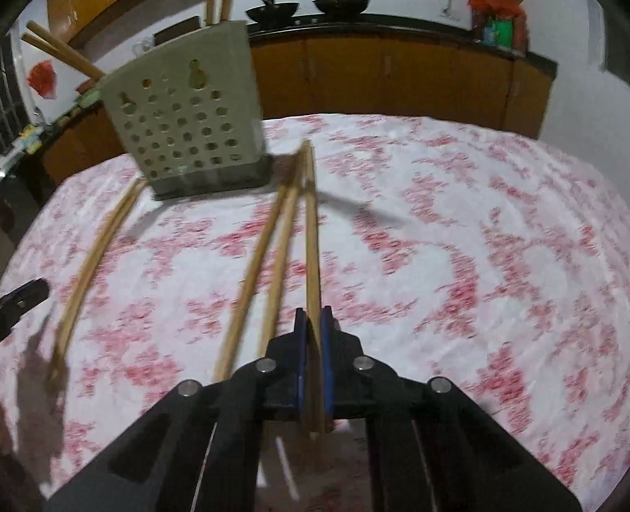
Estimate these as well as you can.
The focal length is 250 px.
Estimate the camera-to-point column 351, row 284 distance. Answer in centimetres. 14.4 cm
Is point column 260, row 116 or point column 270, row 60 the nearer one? Point column 260, row 116
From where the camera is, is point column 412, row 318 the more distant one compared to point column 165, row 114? No
